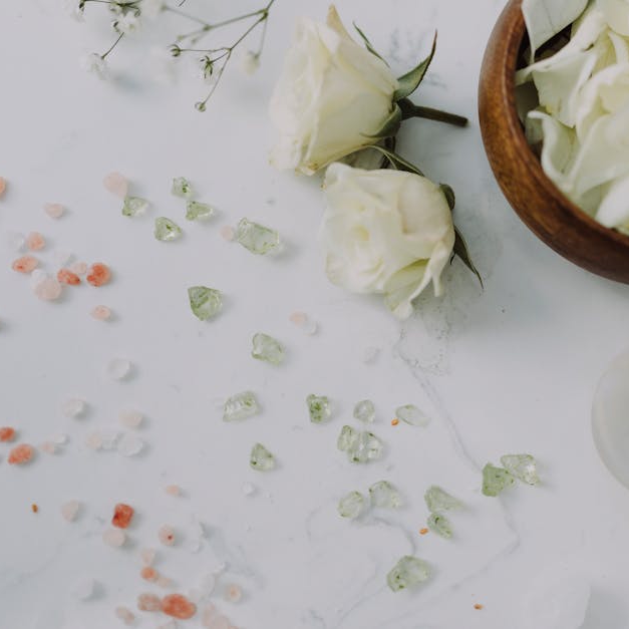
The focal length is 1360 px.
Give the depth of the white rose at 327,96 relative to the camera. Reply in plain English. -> The depth of the white rose at 327,96 is 15.8 in.
